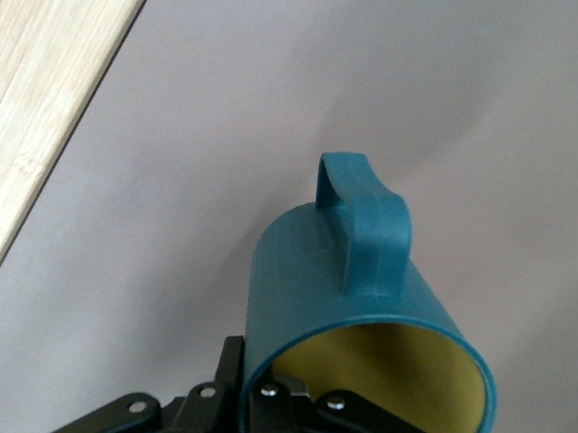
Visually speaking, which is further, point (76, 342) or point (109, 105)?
point (76, 342)

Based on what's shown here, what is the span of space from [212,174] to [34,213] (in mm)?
134

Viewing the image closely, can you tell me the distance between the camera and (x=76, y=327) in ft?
1.067

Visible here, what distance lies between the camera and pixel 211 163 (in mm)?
290

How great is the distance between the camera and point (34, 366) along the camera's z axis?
1.105 ft

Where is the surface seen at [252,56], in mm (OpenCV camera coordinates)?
(-25, -107, 264)

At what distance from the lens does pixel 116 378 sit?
1.149 ft

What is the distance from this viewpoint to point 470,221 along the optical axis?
0.329 meters

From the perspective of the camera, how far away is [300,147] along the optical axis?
29.2 cm

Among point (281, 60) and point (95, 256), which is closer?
point (281, 60)

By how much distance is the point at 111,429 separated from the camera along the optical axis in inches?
3.86

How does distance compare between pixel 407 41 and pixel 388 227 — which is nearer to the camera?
pixel 388 227

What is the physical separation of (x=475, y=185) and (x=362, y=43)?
14.2cm

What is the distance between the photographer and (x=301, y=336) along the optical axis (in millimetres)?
111

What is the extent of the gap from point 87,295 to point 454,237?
0.303 metres

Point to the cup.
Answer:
[356,302]

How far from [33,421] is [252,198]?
0.297 m

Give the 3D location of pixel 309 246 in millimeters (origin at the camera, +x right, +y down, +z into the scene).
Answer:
(8, 12, 154)
